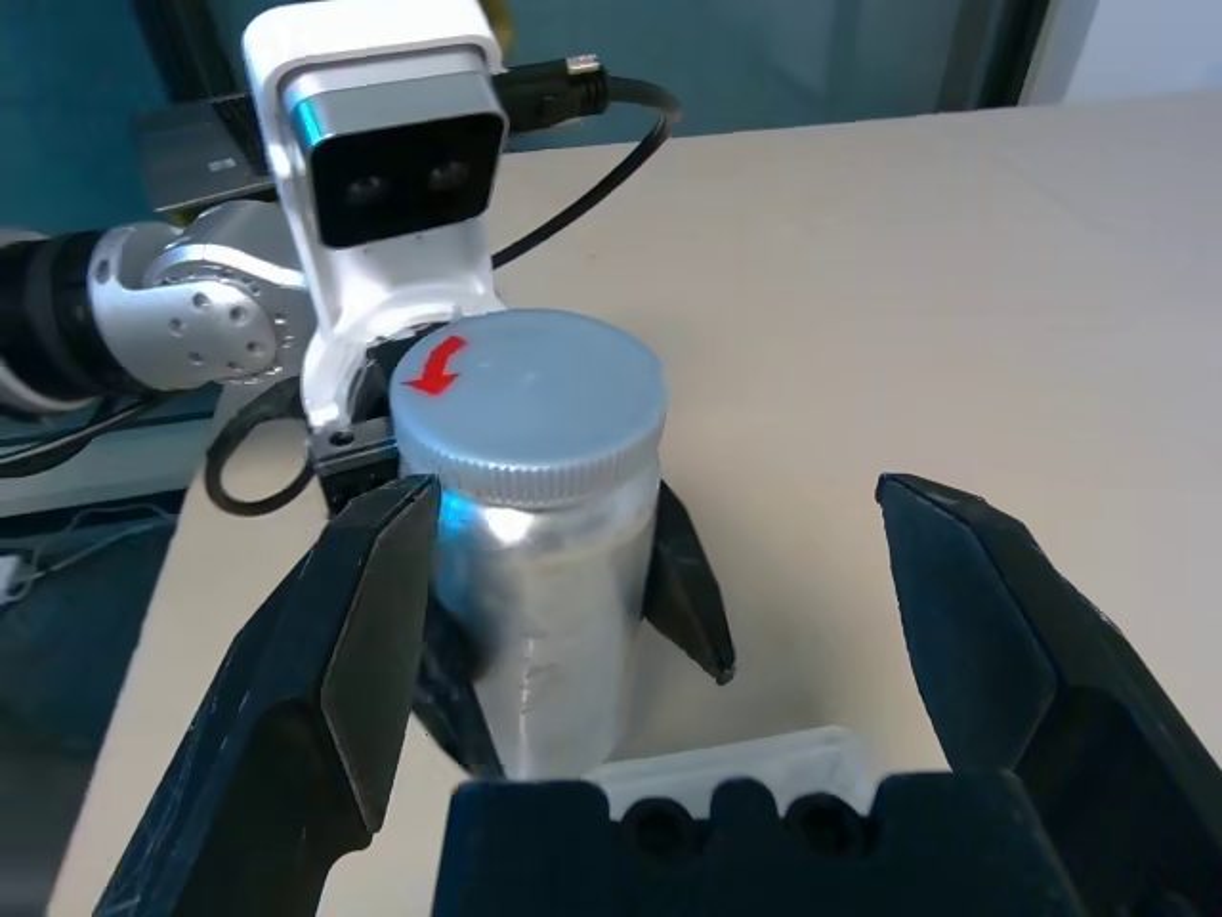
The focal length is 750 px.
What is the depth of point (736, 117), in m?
1.36
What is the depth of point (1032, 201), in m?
0.59
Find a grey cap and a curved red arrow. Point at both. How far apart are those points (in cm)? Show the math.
Grey cap: pixel (531, 409), depth ≈ 14.3 cm
Curved red arrow: pixel (434, 381), depth ≈ 15.0 cm
Difference across the image ≈ 2.1 cm
Depth difference = 15.0 - 14.3 = 0.7 cm
Total distance = √(difference across the image² + depth difference²) = √(2.1² + 0.7²) = 2.2 cm
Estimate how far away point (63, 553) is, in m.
1.40
